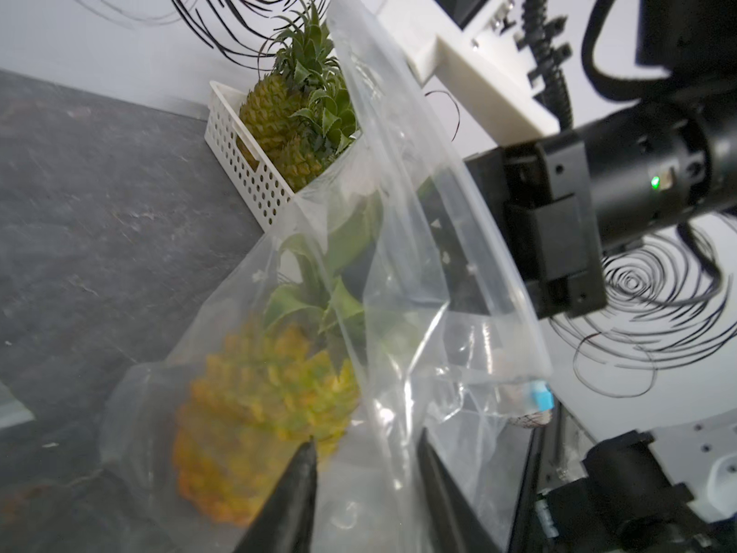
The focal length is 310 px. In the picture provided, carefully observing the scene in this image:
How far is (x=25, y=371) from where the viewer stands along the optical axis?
0.190 metres

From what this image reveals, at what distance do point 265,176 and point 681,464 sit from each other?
20.46 inches

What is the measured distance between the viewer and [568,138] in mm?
106

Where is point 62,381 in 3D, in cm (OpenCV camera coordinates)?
(-20.1, 6.4, 19.8)

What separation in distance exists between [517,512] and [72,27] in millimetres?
776

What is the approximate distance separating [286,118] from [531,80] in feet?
1.200

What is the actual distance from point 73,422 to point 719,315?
2.635 feet

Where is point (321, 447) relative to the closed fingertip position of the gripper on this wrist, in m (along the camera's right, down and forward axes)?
(-0.018, 0.015, 0.033)

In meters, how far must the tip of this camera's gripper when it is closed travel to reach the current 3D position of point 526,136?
0.124

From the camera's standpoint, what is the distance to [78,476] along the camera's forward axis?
175 millimetres

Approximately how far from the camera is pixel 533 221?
11.2cm

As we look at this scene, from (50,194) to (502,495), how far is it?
21.91 inches

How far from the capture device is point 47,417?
18.3 cm

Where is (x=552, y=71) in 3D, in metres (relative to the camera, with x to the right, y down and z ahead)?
(0.075, -0.078, 0.128)

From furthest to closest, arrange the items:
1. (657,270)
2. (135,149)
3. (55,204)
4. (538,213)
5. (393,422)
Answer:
(657,270)
(135,149)
(55,204)
(538,213)
(393,422)

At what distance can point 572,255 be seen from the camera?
4.46 inches

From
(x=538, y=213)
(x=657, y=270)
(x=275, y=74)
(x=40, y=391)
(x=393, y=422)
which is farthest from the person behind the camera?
(x=657, y=270)

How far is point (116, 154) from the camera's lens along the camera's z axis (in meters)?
0.357

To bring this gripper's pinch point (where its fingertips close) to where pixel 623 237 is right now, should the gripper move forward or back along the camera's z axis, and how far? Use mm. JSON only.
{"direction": "forward", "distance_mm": 41}

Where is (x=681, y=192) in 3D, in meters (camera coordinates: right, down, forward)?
(0.127, -0.032, 0.128)

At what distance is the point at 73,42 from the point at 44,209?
0.274m

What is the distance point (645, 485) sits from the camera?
0.296 metres

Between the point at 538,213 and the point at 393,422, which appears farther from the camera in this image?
the point at 538,213

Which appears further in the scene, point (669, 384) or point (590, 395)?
point (590, 395)

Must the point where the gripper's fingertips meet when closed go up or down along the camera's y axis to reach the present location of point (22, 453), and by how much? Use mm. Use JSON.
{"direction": "down", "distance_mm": 41}

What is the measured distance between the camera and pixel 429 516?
7.2cm

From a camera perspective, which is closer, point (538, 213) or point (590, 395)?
point (538, 213)
